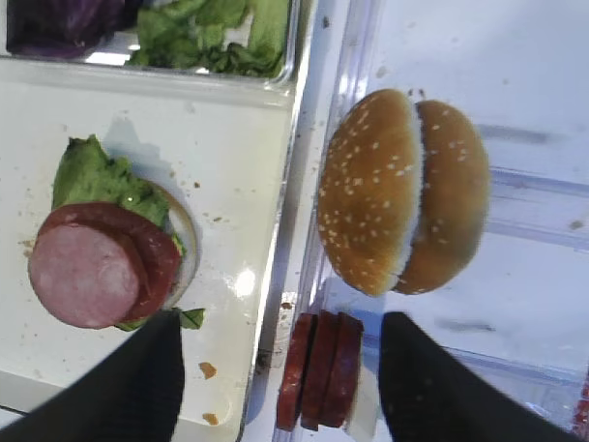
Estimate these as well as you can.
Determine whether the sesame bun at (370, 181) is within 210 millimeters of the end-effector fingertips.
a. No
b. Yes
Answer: b. Yes
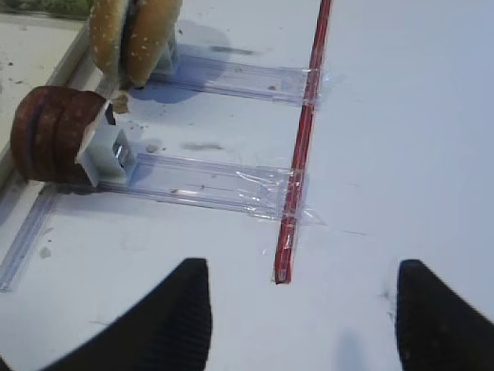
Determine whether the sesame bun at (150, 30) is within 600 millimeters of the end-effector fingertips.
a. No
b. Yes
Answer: b. Yes
